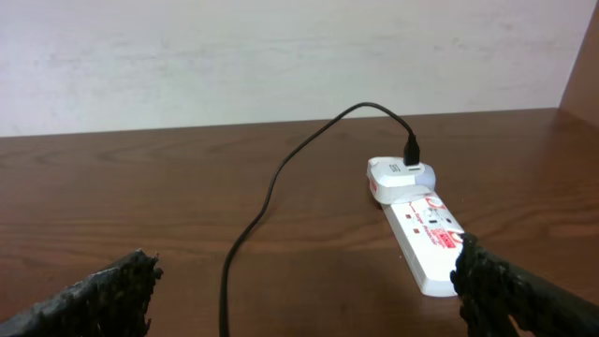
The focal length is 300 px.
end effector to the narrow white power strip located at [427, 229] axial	18.0 centimetres
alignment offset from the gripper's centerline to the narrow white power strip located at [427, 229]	Right by 13.0 centimetres, down by 11.3 centimetres
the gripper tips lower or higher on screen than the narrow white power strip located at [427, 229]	Lower
